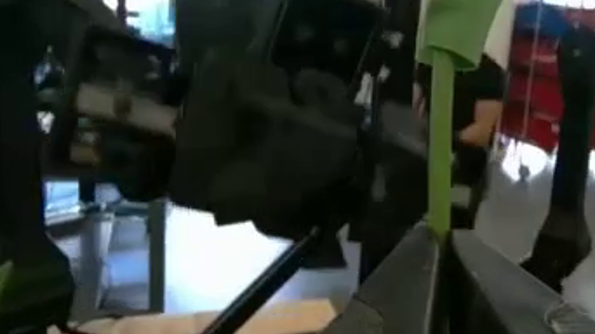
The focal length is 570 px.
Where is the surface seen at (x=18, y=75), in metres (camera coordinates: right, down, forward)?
(-0.219, -0.073, 0.487)

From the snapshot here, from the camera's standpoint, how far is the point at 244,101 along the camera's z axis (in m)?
0.207

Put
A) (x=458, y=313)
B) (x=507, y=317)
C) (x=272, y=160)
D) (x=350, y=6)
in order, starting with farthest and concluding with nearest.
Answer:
(x=350, y=6) > (x=272, y=160) > (x=458, y=313) > (x=507, y=317)

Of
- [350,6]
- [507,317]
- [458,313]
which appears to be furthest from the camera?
[350,6]

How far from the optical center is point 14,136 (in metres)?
0.500

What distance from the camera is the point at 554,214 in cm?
66.3

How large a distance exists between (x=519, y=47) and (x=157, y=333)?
13.946ft

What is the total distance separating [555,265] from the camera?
66.6cm

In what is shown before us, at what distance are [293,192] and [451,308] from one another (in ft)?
0.417

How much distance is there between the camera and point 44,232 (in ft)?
1.768

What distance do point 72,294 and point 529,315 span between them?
0.550m

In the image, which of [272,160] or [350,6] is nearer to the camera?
[272,160]

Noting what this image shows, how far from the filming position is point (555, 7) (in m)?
4.170

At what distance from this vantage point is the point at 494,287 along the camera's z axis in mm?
75

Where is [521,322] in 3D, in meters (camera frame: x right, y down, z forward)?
(0.027, 0.019, 0.065)

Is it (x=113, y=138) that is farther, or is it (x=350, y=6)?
(x=350, y=6)

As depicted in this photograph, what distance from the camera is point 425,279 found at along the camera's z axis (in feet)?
0.262

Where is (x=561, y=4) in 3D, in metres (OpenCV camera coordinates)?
(2.087, -1.295, 4.180)

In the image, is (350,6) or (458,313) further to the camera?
(350,6)

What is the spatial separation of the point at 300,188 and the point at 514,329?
152 mm

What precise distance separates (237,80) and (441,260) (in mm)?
135

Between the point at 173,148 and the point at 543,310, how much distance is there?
0.173 m

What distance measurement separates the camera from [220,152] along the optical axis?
0.696 ft
